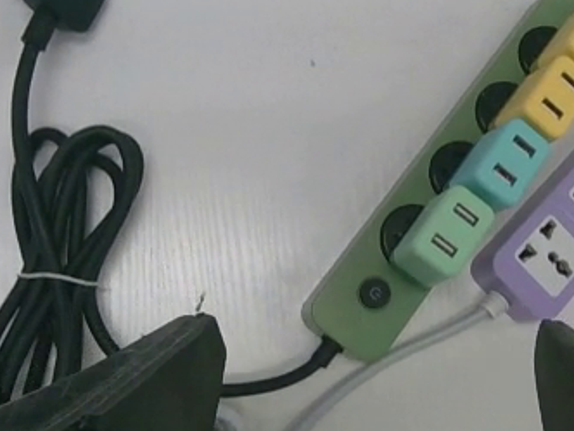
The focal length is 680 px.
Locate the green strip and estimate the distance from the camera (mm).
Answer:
[376,257], 342 mm

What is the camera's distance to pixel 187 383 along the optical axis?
0.128 metres

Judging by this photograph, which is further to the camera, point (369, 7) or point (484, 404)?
point (369, 7)

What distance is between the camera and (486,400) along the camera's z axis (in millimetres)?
362

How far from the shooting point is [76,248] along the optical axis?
1.113 feet

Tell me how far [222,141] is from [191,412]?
0.255 m

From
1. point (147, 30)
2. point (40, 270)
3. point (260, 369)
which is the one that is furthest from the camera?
point (147, 30)

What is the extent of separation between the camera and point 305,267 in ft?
1.198

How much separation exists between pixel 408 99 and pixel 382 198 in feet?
0.199

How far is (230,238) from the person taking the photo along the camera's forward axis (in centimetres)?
36.4

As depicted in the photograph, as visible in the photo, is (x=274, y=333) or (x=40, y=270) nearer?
(x=40, y=270)

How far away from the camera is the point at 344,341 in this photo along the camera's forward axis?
0.333m

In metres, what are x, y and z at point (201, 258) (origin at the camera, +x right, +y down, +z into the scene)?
(-0.043, 0.023, 0.361)

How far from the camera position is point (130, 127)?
370mm

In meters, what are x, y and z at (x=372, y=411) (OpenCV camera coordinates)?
(0.046, 0.105, 0.355)

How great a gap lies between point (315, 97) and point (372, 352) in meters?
0.144

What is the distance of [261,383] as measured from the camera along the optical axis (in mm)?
340

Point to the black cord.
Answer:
(61,239)

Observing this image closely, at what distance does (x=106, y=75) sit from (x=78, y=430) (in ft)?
1.016
